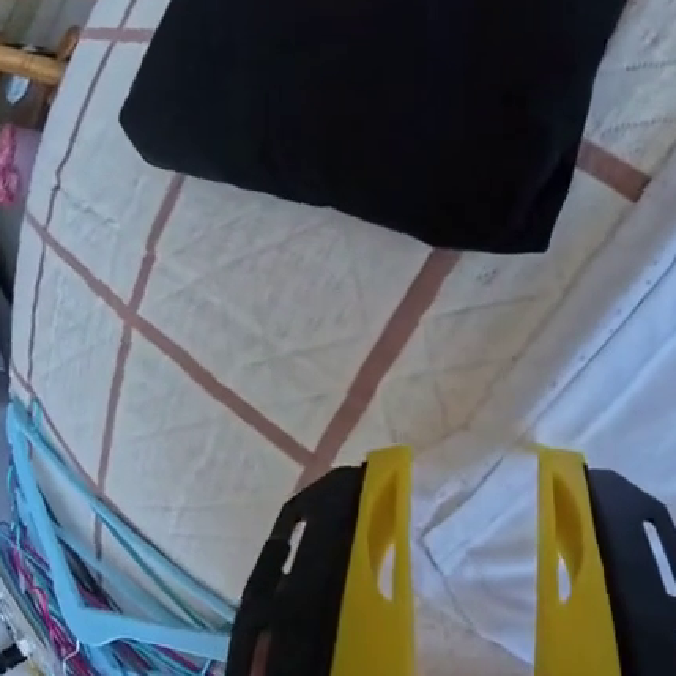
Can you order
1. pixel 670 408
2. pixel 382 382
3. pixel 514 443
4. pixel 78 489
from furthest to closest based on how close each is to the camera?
pixel 78 489
pixel 382 382
pixel 514 443
pixel 670 408

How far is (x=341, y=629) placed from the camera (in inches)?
2.58

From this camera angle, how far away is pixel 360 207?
0.601ft

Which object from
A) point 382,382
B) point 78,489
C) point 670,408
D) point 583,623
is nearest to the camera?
point 583,623

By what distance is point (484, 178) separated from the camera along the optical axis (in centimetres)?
15.0

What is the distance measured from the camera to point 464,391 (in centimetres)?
18.7

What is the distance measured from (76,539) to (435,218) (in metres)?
0.515

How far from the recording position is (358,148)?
174 millimetres

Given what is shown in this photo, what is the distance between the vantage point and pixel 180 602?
13.22 inches

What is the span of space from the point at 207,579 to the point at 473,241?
30.8 centimetres

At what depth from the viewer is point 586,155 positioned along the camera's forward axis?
0.498 ft

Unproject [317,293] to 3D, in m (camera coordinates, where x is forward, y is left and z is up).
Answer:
(0.226, 0.010, 0.022)

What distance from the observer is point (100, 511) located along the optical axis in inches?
15.17

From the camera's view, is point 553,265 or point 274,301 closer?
point 553,265

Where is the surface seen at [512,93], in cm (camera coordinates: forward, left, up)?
(14.0, -5.4, 9.0)

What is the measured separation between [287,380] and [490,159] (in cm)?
15.0

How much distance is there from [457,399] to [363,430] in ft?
0.176

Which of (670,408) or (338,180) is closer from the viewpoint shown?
(670,408)

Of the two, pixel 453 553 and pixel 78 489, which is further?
pixel 78 489

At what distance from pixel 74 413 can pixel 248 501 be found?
235mm

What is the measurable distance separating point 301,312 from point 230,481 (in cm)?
12.5

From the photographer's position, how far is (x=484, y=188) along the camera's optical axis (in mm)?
150

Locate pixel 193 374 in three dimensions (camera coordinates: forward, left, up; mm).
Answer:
(286, 94, -20)
